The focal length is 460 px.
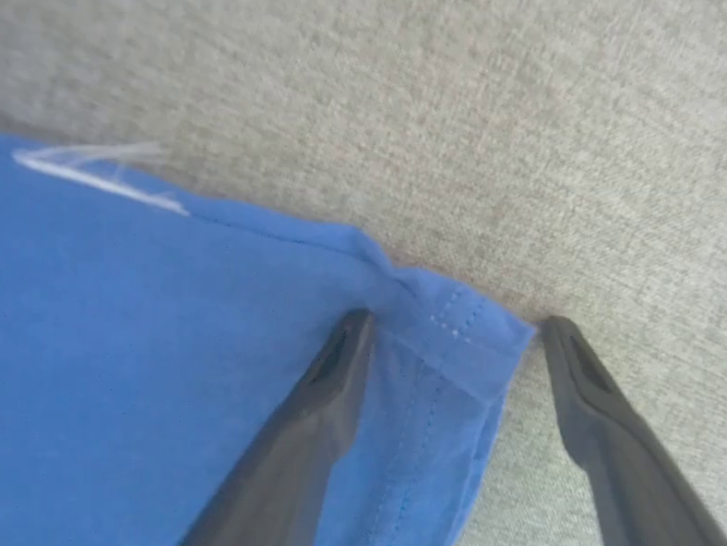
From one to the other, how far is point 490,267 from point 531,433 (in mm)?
44

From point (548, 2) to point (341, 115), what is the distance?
48 mm

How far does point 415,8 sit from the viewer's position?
0.09 meters

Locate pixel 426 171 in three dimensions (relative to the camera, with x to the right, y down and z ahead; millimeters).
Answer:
(14, -22, 100)

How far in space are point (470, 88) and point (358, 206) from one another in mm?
35

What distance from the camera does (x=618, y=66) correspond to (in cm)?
9.0

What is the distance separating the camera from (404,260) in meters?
0.10

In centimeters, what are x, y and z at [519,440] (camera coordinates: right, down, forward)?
(3.9, 4.2, 10.8)

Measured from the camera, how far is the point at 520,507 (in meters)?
0.11

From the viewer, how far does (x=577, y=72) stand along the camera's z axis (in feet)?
0.30

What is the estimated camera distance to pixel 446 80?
9.4cm

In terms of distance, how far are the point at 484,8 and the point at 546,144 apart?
3.0 cm

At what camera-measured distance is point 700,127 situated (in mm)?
91

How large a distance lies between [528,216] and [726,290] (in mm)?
55

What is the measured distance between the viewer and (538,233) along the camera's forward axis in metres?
0.10

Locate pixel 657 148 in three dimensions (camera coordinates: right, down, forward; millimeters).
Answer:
(65, -28, 93)

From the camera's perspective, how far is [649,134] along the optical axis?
0.09m
